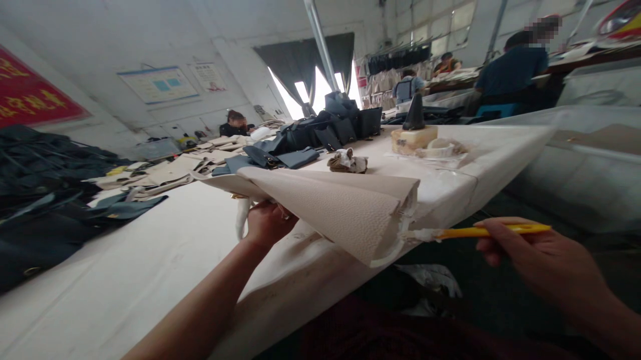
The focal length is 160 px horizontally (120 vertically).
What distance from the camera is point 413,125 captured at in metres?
0.538

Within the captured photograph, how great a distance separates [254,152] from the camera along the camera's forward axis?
2.763 ft

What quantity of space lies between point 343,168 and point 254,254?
0.351m

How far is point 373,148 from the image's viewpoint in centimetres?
76.0

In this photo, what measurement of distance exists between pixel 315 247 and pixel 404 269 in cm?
81.9

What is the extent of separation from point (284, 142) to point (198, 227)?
30.17 inches

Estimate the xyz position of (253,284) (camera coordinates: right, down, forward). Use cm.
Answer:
(-12.8, 24.9, 29.0)

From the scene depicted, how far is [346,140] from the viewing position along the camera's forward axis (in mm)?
912

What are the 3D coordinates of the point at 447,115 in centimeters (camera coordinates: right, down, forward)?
(87.1, -62.3, 112.6)

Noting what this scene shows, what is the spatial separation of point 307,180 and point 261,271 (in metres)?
0.294

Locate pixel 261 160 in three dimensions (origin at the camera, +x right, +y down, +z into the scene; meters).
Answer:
(-0.324, -0.145, 0.825)

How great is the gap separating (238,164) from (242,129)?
7.073 feet

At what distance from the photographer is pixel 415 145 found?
555mm

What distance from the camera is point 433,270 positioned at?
82.4cm

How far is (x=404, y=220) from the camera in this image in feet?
1.031

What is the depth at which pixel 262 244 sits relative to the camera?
0.825ft

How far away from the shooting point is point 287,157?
2.769ft
